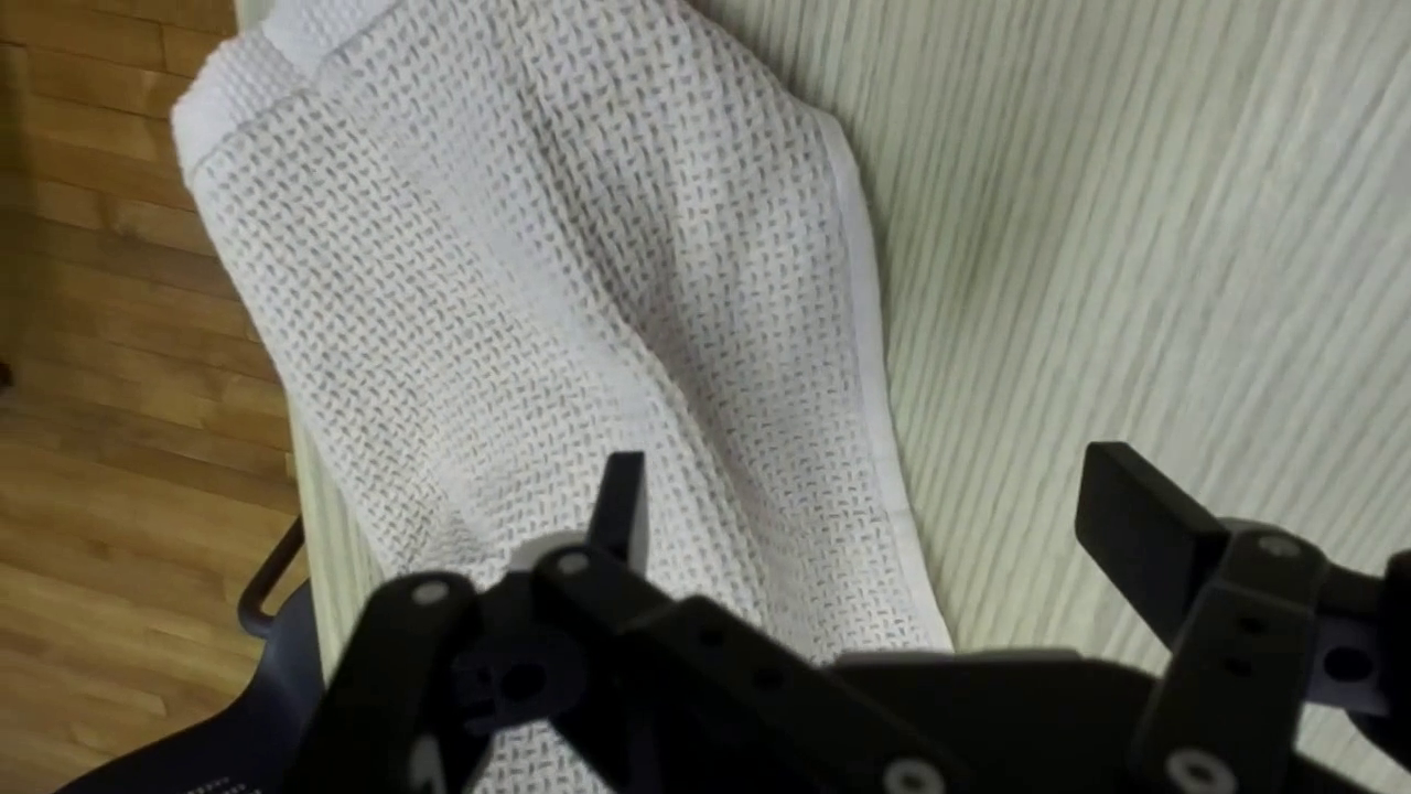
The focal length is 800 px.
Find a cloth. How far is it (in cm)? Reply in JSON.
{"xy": [531, 205], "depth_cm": 18.5}
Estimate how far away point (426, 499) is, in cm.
26.0
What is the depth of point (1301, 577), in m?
0.10
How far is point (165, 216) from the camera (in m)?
1.11
